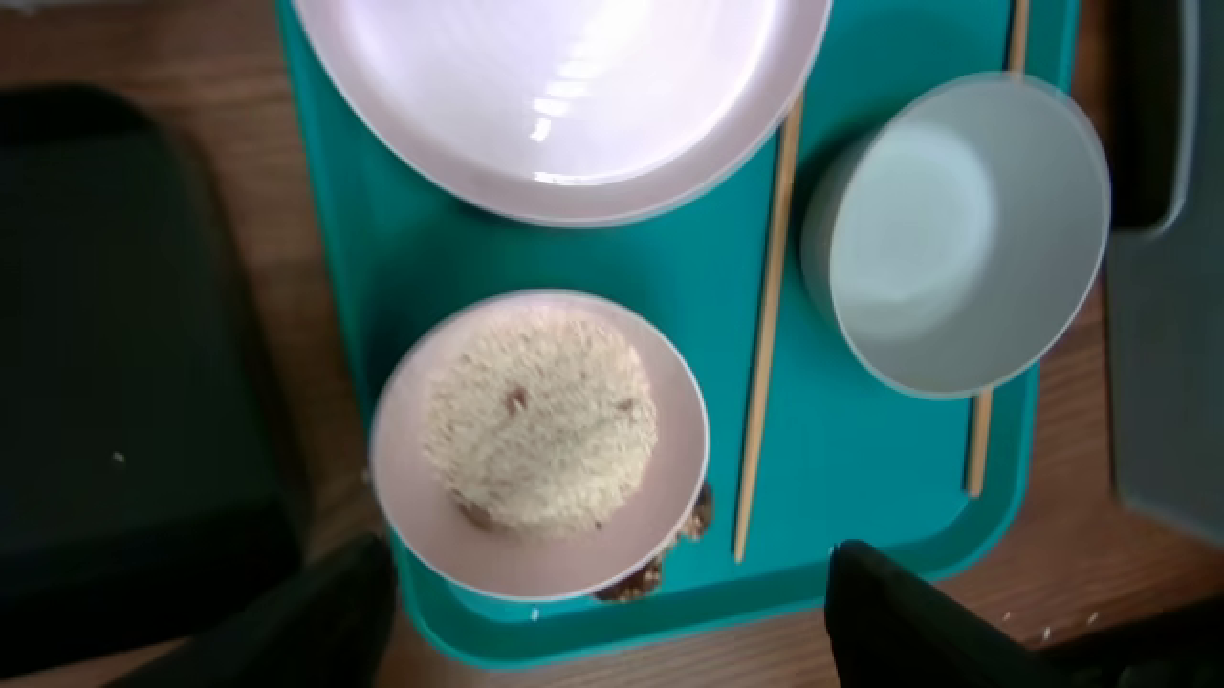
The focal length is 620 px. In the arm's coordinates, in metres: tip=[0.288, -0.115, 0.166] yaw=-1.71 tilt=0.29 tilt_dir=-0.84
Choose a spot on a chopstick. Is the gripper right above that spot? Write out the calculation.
Chopstick: at (788, 150)
Spot straight below the gripper: (535, 337)
Gap right in the picture: about 0.104 m
Gap up in the picture: about 0.075 m
Picture right, in the arm's axes = (cos(yaw), sin(yaw)) = (cos(-1.71), sin(-1.71)) = (-0.139, -0.990)
Picture up, in the arm's axes = (-sin(yaw), cos(yaw)) = (0.990, -0.139)
Move = gap right * picture right + gap up * picture up = 0.104 * (-0.139, -0.990) + 0.075 * (0.990, -0.139) = (0.060, -0.113) m
New position = tip + move = (0.288, -0.115) + (0.060, -0.113) = (0.348, -0.228) m
Length of the move = sqrt(0.060^2 + (-0.113)^2) = 0.128 m
Lined up (within 0.02 m)? 0.128 >= 0.02, so no
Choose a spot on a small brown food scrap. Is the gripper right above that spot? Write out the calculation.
Small brown food scrap: at (643, 581)
Spot straight below the gripper: (535, 337)
Gap right in the picture: about 0.042 m
Gap up in the picture: about -0.102 m
Picture right, in the arm's axes = (cos(yaw), sin(yaw)) = (cos(-1.71), sin(-1.71)) = (-0.139, -0.990)
Picture up, in the arm's axes = (-sin(yaw), cos(yaw)) = (0.990, -0.139)
Move = gap right * picture right + gap up * picture up = 0.042 * (-0.139, -0.990) + (-0.102) * (0.990, -0.139) = (-0.107, -0.027) m
New position = tip + move = (0.288, -0.115) + (-0.107, -0.027) = (0.181, -0.142) m
Length of the move = sqrt((-0.107)^2 + (-0.027)^2) = 0.110 m
Lined up (within 0.02 m)? 0.110 >= 0.02, so no
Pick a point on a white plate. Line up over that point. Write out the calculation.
White plate: at (576, 107)
Spot straight below the gripper: (535, 337)
Gap right in the picture: about 0.016 m
Gap up in the picture: about 0.087 m
Picture right, in the arm's axes = (cos(yaw), sin(yaw)) = (cos(-1.71), sin(-1.71)) = (-0.139, -0.990)
Picture up, in the arm's axes = (-sin(yaw), cos(yaw)) = (0.990, -0.139)
Move = gap right * picture right + gap up * picture up = 0.016 * (-0.139, -0.990) + 0.087 * (0.990, -0.139) = (0.084, -0.028) m
New position = tip + move = (0.288, -0.115) + (0.084, -0.028) = (0.372, -0.143) m
Length of the move = sqrt(0.084^2 + (-0.028)^2) = 0.089 m
Lined up already (within 0.02 m)? 0.089 >= 0.02, so no
